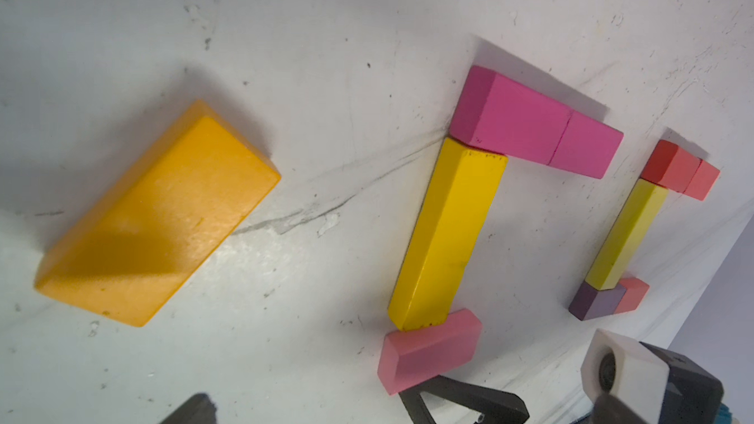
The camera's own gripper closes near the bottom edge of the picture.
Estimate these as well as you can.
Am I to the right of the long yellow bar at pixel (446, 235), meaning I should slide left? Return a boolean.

False

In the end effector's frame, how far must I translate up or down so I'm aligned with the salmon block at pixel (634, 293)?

14.3 centimeters down

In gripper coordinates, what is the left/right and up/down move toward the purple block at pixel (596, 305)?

15.9 centimeters right and 12.7 centimeters down

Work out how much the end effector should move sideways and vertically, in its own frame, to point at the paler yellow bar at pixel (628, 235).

17.1 centimeters right and 6.4 centimeters down

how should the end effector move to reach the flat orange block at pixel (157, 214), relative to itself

6.7 centimeters left, 4.0 centimeters up and 2.7 centimeters forward

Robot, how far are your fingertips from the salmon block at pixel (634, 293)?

33.7 centimeters

